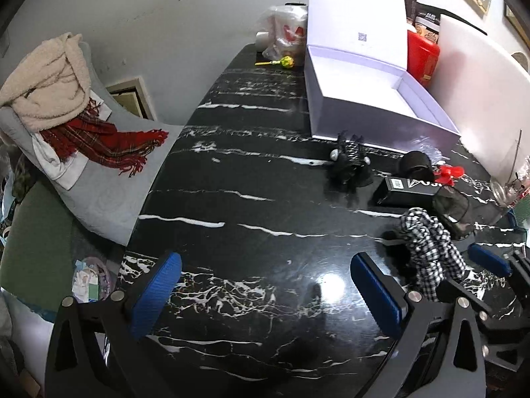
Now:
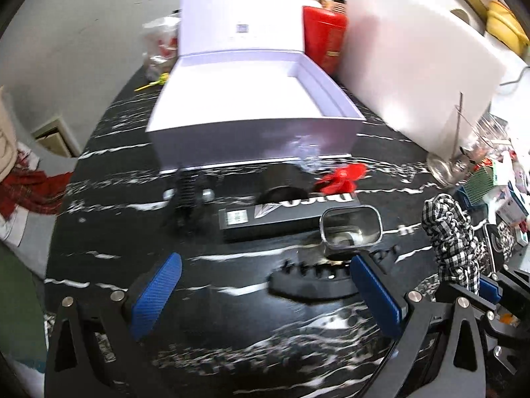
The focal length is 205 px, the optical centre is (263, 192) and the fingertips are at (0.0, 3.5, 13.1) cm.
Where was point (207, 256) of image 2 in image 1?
[364, 211]
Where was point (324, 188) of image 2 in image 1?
[437, 179]
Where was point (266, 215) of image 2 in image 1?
[413, 187]
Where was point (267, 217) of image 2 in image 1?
[414, 189]
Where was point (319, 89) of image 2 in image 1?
[422, 105]
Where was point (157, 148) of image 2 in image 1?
[315, 113]
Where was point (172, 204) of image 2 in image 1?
[339, 162]
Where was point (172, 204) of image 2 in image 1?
[340, 162]
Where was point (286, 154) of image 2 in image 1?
[409, 148]
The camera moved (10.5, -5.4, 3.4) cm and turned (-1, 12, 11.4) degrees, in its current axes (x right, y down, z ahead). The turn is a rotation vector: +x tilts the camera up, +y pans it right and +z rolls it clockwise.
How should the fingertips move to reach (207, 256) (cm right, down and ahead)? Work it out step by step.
Match in image 1: (364, 211)
Lens distortion: too large to triangulate
Estimated depth ≈ 16.1 cm
Right of the camera ≈ -4.7 cm
Down from the camera ≈ 5.3 cm
From the fingertips = (right, down, depth) - fingertips = (-4.7, 5.3, 16.1) - (0.0, 3.5, 13.1) = (-4.7, 1.8, 3.0) cm
Would the fingertips close on that exact spot? no
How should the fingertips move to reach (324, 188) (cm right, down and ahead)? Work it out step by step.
Match in image 1: (437, 179)
Lens distortion: too large to triangulate
Estimated depth ≈ 17.9 cm
Right of the camera ≈ 5.5 cm
Down from the camera ≈ -0.4 cm
From the fingertips = (right, down, depth) - fingertips = (5.5, -0.4, 17.9) - (0.0, 3.5, 13.1) = (5.5, -3.9, 4.8) cm
Would the fingertips close on that exact spot? no
